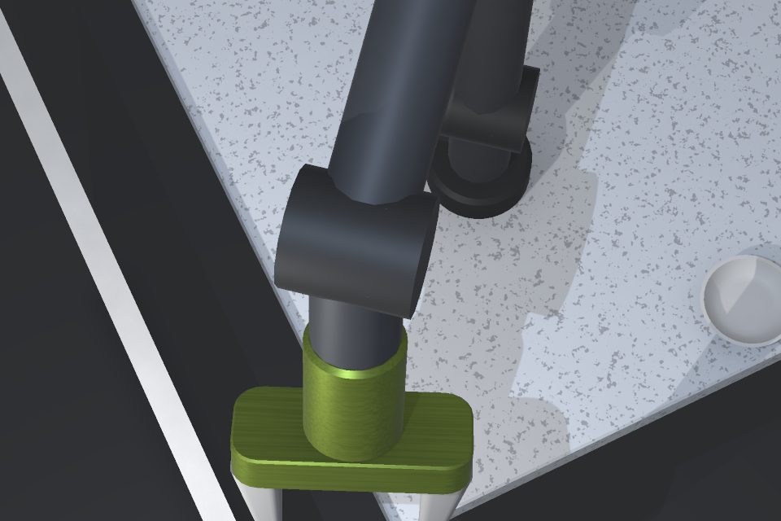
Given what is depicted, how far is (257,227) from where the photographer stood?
4.669ft

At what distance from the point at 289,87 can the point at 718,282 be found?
1.264 ft

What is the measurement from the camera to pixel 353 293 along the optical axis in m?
0.874

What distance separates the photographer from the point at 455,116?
50.91 inches

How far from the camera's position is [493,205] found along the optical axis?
1398mm

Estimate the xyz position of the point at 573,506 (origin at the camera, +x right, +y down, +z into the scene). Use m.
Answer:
(0.226, 0.303, 2.184)

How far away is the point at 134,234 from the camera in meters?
2.319

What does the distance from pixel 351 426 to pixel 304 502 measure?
1.256 meters

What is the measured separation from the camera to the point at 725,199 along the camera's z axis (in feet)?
4.689

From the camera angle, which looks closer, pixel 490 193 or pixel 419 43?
pixel 419 43

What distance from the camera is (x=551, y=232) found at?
142.0cm

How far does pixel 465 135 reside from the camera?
4.281ft

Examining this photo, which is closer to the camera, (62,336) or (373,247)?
(373,247)

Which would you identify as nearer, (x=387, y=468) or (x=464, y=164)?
(x=387, y=468)

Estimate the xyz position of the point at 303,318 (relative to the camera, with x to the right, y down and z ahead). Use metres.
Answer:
(-0.068, 0.046, 1.395)

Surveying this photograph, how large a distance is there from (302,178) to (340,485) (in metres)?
0.201

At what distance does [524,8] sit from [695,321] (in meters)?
0.339
